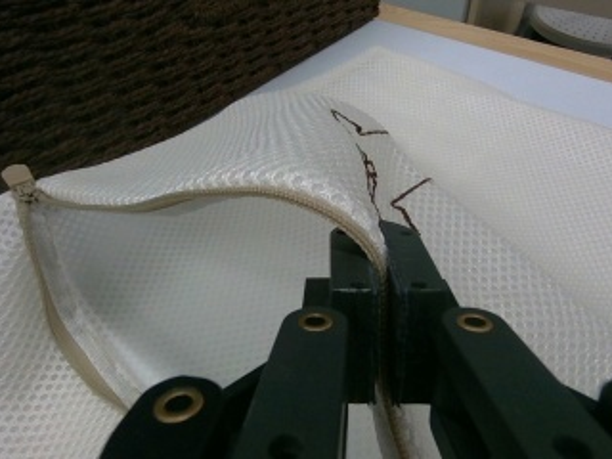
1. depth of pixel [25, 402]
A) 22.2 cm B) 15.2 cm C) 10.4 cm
B)
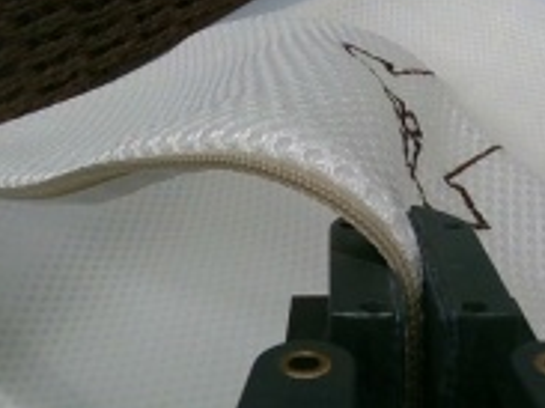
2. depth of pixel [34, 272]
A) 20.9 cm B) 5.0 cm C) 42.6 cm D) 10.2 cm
A)
